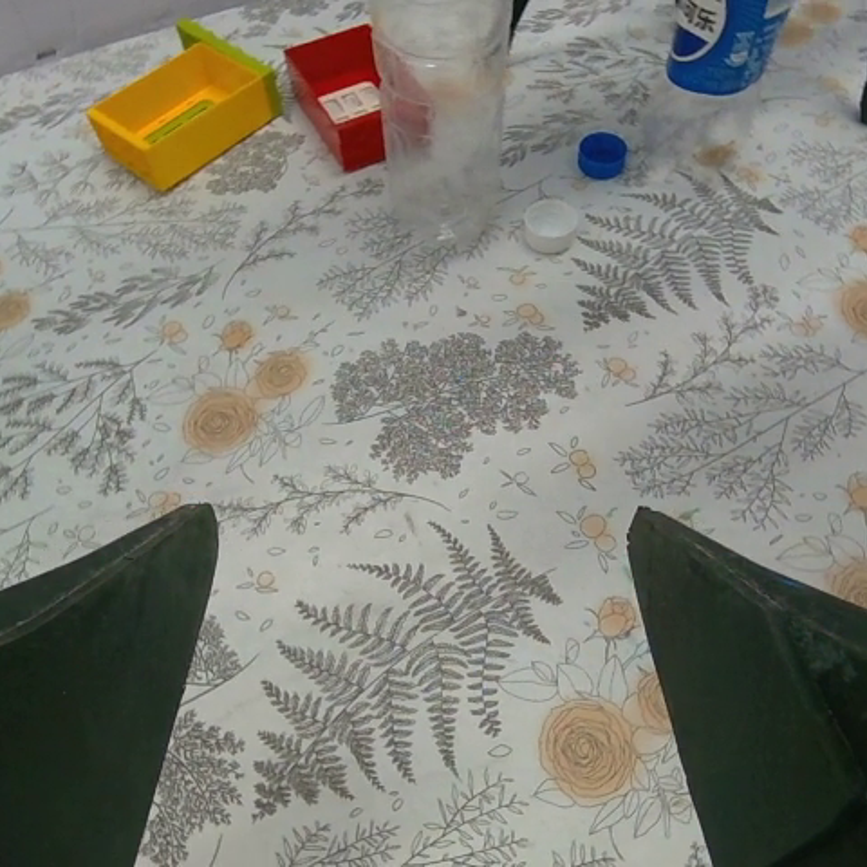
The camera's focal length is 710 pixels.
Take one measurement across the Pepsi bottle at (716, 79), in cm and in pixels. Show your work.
Real span ≈ 5.5 cm
Edge pixels: (667, 64), (758, 92)
Span in the image = √((758 − 667)² + (92 − 64)²) = 95 px
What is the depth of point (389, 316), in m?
0.40
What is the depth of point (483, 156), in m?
0.38
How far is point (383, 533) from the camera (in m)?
0.34
